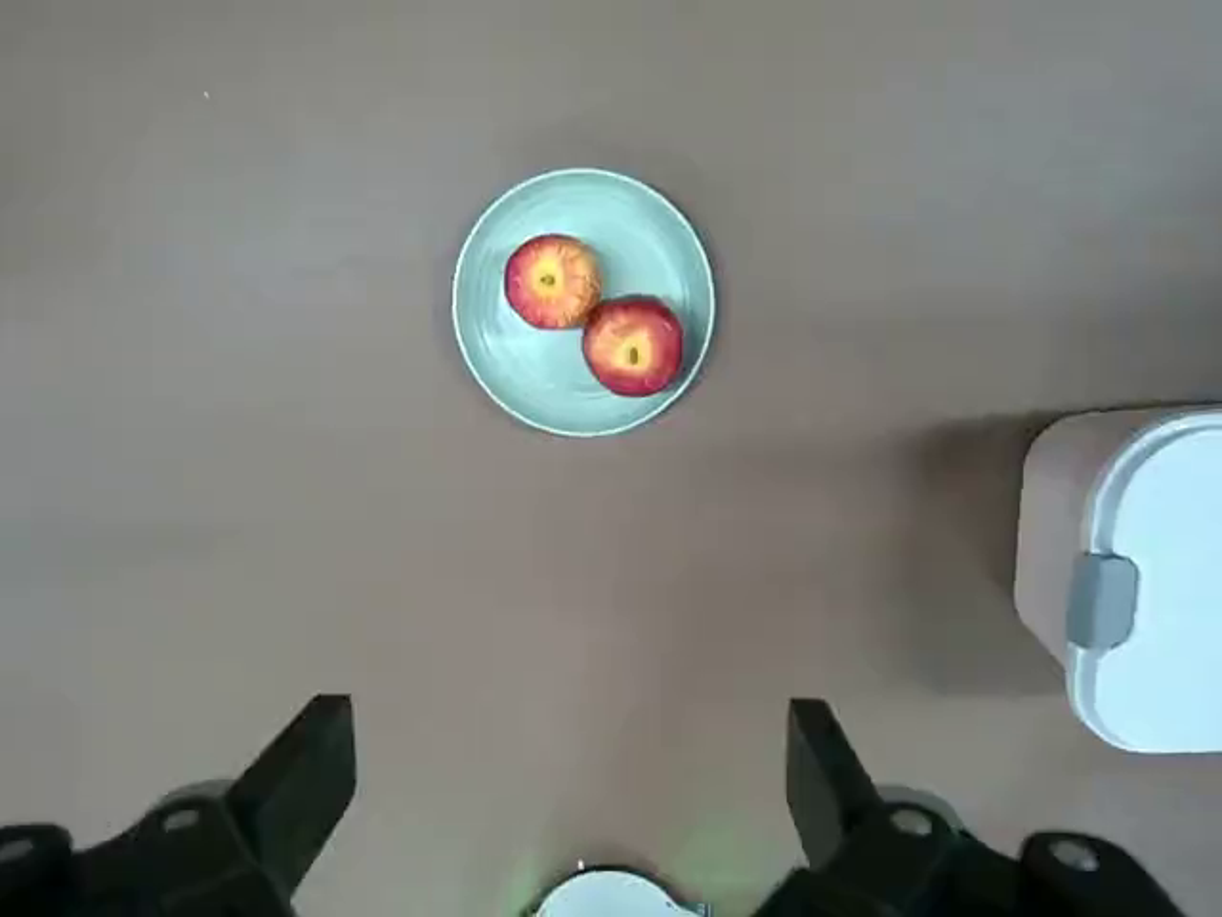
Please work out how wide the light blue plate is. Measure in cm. 19.9cm.
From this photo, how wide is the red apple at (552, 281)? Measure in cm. 6.7cm.
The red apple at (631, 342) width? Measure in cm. 6.9cm.
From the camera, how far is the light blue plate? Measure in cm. 56.4cm.
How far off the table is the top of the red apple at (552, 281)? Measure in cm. 6.6cm.
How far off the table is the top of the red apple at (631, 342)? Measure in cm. 6.8cm.
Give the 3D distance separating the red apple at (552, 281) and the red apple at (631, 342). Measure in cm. 6.9cm.
